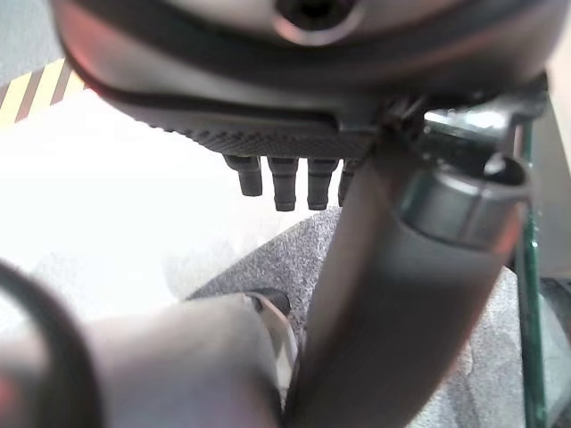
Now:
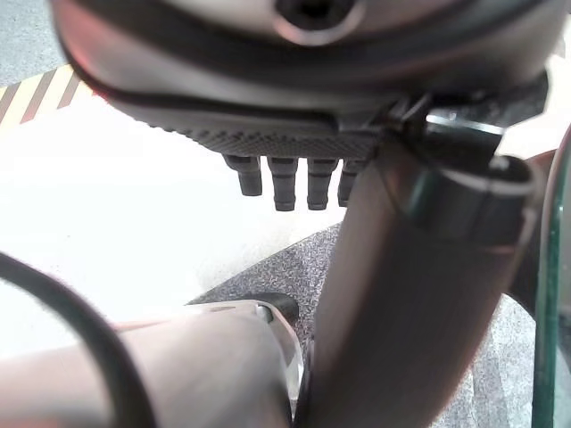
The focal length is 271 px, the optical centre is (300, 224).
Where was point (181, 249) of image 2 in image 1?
[160, 252]
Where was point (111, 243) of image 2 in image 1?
[85, 254]
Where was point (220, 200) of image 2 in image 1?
[197, 197]
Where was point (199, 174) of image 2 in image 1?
[171, 173]
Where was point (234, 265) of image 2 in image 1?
[218, 263]
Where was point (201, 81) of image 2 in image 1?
on the gripper
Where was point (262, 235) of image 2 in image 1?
[244, 230]
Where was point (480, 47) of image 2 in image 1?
on the gripper
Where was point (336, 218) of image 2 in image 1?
hidden
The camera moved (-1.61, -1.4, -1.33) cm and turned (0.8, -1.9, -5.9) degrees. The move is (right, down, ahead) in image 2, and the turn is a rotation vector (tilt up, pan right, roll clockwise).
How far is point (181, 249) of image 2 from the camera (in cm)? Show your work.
In image 1: (160, 252)
Lens distortion: small
With the camera's turn undone = (160, 252) rotated by (-0.8, 1.9, 5.9) degrees = (169, 241)
Shift in x = 169 − 181 = -12 px
Pixels from centre = 169 − 300 = -131 px
Depth = (focal length × move right − pixels from centre × move ahead) ÷ shift = (271 × (-1.61) − (-131) × (-1.33)) ÷ (-12) = (-436.31 − 174.23) ÷ (-12) = -610.54 ÷ (-12) = 50.9 cm
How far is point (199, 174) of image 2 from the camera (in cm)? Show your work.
In image 1: (171, 173)
Lens distortion: small
With the camera's turn undone = (171, 173) rotated by (-0.8, 1.9, 5.9) degrees = (188, 165)
Shift in x = 188 − 199 = -11 px
Pixels from centre = 188 − 300 = -112 px
Depth = (focal length × move right − pixels from centre × move ahead) ÷ shift = (271 × (-1.61) − (-112) × (-1.33)) ÷ (-11) = (-436.31 − 148.96) ÷ (-11) = -585.27 ÷ (-11) = 53.2 cm
